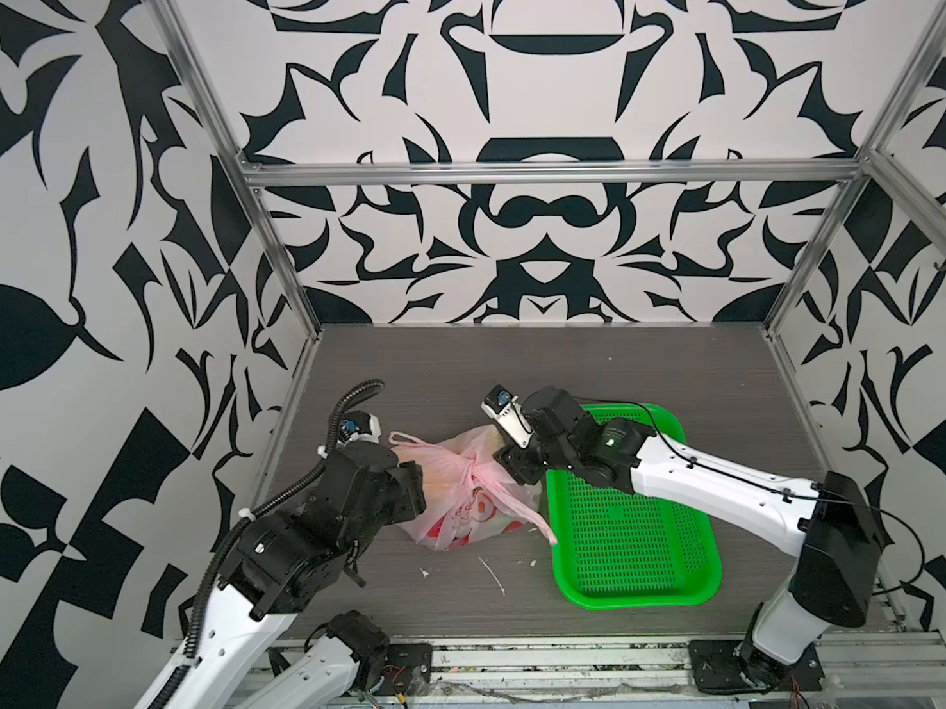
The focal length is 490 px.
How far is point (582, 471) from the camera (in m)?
0.58
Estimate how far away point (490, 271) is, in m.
1.17
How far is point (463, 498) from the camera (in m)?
0.78
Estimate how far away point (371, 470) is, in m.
0.48
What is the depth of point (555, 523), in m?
0.81
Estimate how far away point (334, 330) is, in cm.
127.2
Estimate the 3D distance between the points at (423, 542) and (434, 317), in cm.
62.4
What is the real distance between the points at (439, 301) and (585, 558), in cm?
71.1
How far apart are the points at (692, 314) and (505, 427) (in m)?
0.78
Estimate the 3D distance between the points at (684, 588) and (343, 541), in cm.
61.4
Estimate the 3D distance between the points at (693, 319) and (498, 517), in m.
0.78
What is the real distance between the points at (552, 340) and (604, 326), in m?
0.15
